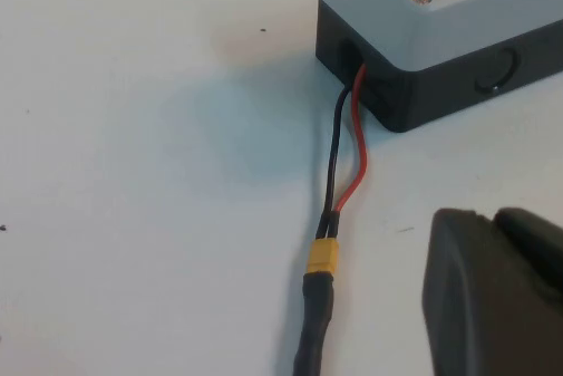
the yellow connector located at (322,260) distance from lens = 24.7cm
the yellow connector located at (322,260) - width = 1.0cm
